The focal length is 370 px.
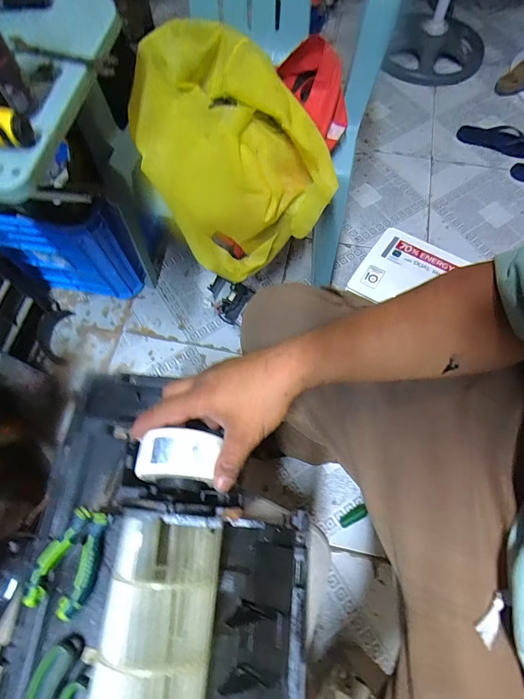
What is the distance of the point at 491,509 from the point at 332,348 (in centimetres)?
20.3

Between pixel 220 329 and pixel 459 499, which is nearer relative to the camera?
pixel 459 499

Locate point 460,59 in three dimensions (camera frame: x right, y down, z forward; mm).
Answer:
(741, -1085, 1372)

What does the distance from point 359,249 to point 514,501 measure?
34.97 inches

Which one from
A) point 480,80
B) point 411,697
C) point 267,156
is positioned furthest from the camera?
point 480,80

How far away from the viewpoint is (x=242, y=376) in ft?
1.09

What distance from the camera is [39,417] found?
3.084 ft

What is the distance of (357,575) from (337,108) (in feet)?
2.97

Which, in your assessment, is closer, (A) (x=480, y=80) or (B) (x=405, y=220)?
(B) (x=405, y=220)

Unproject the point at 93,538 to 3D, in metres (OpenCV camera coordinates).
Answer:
(-0.175, 0.196, 0.382)

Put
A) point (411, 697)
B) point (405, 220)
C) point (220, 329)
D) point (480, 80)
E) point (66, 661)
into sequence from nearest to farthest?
point (411, 697), point (66, 661), point (220, 329), point (405, 220), point (480, 80)

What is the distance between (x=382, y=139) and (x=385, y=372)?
121.9cm

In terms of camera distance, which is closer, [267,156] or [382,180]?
[267,156]

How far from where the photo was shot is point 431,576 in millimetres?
320

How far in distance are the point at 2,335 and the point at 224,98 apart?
0.69 m

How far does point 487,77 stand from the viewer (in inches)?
54.61

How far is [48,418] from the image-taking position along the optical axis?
37.51 inches

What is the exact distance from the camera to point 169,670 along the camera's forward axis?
0.927 feet

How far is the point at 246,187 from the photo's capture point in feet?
1.86

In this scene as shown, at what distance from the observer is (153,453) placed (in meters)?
0.34

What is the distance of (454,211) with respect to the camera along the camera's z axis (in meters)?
1.15

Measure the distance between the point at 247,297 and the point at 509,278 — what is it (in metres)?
0.64

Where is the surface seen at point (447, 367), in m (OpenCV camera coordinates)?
(0.170, 0.017, 0.337)
